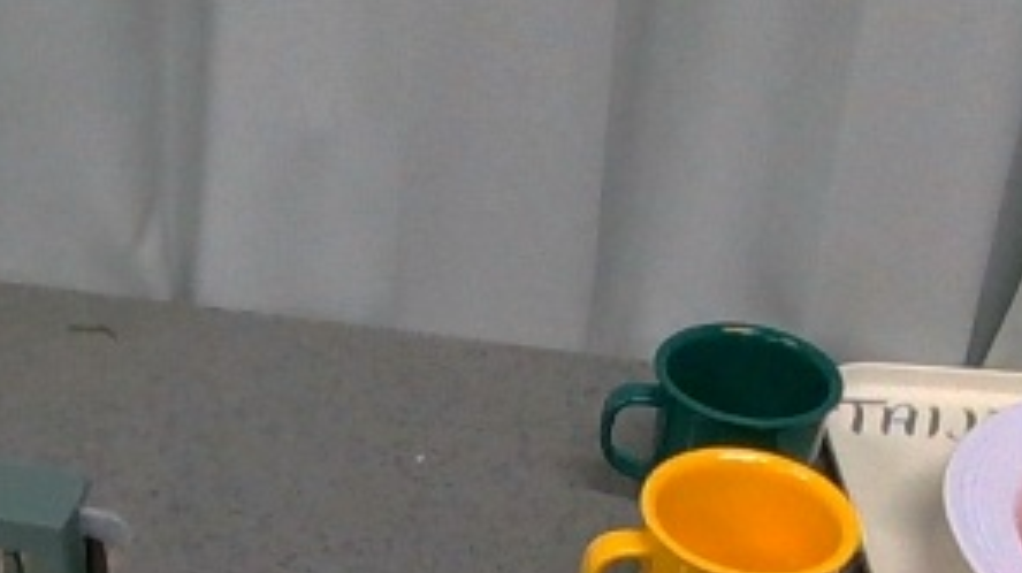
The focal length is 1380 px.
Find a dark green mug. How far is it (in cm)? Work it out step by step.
Location: (733, 384)
Endpoints: (601, 408), (841, 383)
Span in the image = sqrt((841 - 601)^2 + (408 - 383)^2) = 241 px
Actual span: about 9.9 cm
Distance = focal length * actual span / span in the image = 1380 * 9.9 / 241 = 56.7 cm
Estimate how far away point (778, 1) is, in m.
0.59
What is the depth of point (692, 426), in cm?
53.8
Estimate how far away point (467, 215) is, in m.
0.67
